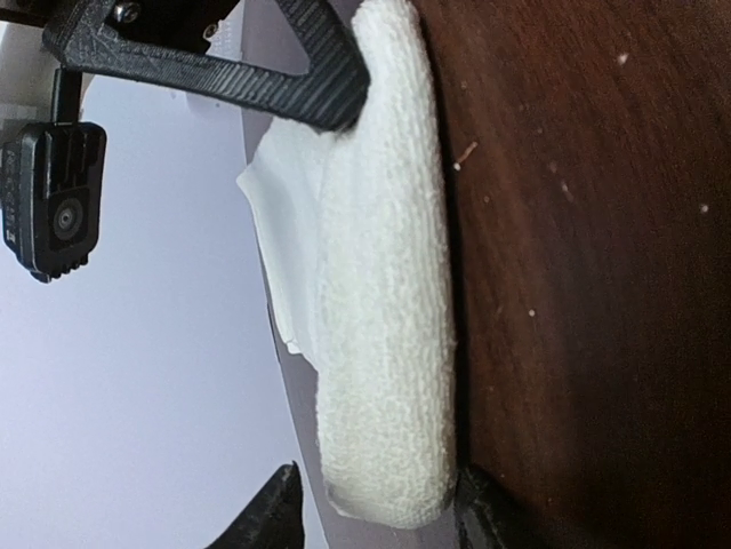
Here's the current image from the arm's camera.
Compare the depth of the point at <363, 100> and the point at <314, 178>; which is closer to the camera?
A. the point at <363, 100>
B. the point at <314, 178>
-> A.
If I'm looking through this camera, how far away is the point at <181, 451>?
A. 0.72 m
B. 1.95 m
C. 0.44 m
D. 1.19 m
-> C.
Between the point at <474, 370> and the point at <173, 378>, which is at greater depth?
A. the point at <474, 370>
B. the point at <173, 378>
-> B.
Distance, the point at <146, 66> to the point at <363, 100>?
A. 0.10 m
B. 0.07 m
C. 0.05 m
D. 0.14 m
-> C.
